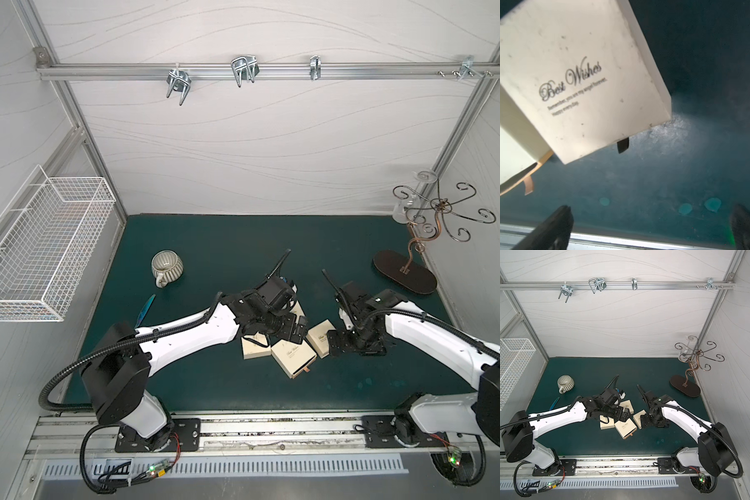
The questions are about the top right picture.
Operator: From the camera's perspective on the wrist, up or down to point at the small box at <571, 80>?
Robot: up
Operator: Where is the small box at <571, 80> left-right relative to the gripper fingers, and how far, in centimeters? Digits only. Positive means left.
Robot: 3.7
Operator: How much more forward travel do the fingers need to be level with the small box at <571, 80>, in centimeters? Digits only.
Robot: 1.8
